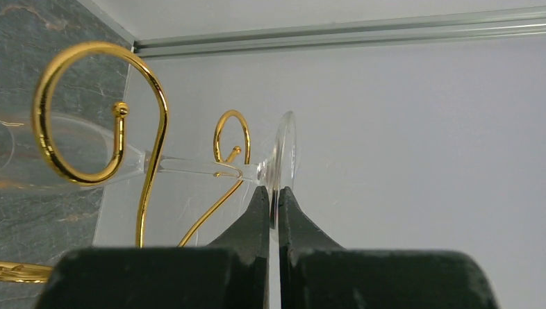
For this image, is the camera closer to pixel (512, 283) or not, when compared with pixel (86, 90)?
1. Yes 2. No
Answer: 1. Yes
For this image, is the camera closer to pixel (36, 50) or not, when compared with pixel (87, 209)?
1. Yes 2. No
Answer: 1. Yes
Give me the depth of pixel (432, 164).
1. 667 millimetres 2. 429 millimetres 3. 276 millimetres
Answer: 2. 429 millimetres
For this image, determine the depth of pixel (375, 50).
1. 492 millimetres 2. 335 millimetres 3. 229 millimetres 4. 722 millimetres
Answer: 1. 492 millimetres
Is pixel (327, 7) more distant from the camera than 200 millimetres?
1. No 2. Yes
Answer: 2. Yes
